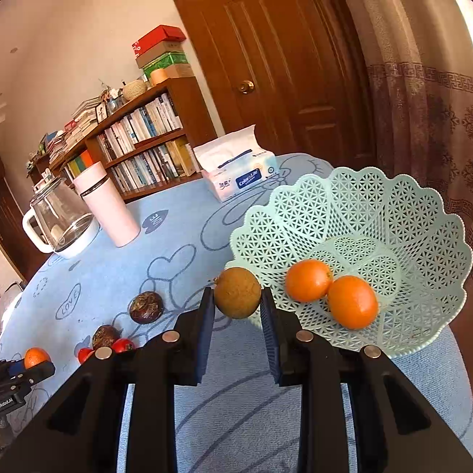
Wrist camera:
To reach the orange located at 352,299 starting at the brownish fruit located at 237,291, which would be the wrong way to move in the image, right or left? left
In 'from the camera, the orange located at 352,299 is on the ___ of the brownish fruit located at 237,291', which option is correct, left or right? right
